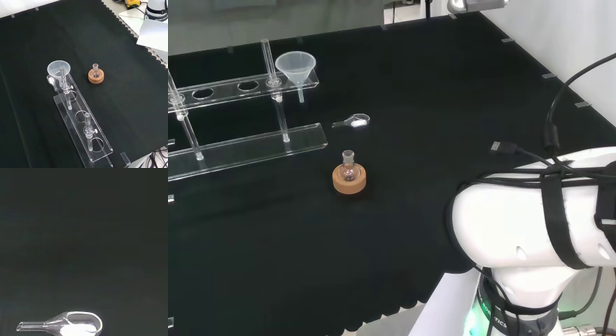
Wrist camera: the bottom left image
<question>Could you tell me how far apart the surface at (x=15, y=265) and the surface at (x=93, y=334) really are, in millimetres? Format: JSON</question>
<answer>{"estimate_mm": 178}</answer>
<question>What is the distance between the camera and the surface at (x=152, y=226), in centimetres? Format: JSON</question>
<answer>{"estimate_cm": 79.8}</answer>
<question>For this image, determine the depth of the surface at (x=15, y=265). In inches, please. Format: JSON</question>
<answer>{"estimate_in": 29.1}</answer>
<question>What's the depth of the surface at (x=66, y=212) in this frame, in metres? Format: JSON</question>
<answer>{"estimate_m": 0.834}</answer>
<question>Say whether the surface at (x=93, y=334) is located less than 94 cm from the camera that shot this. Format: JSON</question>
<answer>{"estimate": true}</answer>
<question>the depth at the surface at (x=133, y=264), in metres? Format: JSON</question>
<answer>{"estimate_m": 0.733}</answer>
